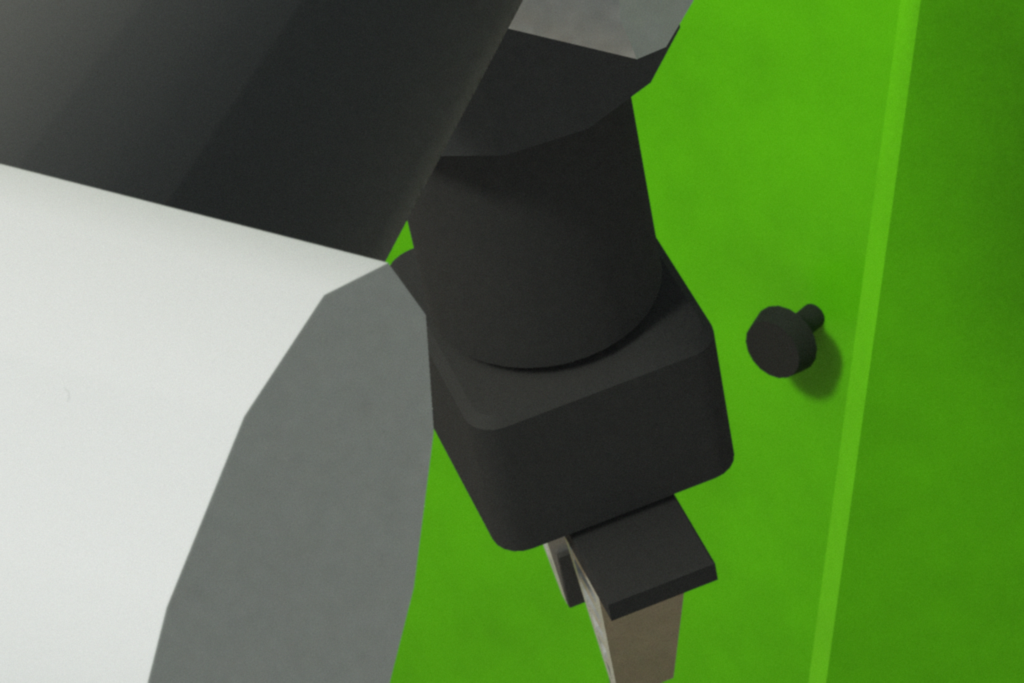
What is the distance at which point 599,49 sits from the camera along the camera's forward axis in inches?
27.19

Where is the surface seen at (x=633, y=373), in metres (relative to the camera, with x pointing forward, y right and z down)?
(0.779, 0.025, 0.007)

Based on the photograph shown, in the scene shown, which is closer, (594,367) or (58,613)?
(58,613)

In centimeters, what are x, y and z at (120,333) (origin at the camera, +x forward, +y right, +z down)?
(39.3, -4.0, -0.1)

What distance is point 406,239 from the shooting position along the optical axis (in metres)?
1.567

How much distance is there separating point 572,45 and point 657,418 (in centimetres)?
10.8

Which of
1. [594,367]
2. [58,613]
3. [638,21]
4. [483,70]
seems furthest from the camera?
[594,367]

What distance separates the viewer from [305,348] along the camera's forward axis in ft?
1.305

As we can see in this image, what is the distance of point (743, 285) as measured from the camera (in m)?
1.460

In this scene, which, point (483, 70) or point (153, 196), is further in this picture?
point (483, 70)

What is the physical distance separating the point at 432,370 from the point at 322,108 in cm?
29.8

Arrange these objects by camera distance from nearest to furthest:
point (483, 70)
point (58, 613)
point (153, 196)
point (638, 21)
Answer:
1. point (58, 613)
2. point (153, 196)
3. point (483, 70)
4. point (638, 21)

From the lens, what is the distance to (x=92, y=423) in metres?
0.385

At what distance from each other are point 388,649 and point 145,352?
3.27 inches

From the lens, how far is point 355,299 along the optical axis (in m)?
0.411

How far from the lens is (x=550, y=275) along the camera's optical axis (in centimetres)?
76.1

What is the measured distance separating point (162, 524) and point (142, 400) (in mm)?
14

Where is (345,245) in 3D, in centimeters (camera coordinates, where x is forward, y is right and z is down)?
(50.2, -2.2, -1.2)

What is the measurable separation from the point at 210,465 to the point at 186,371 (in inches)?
0.48

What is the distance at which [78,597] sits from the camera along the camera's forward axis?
1.235 ft

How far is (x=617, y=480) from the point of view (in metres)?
0.796

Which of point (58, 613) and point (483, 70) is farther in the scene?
point (483, 70)

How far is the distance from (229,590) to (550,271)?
0.371 m
